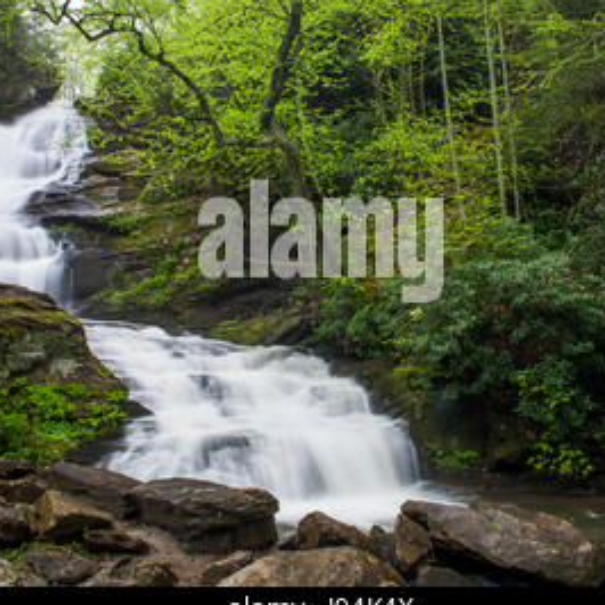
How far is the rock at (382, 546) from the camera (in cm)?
391.8
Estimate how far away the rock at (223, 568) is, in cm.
347.7
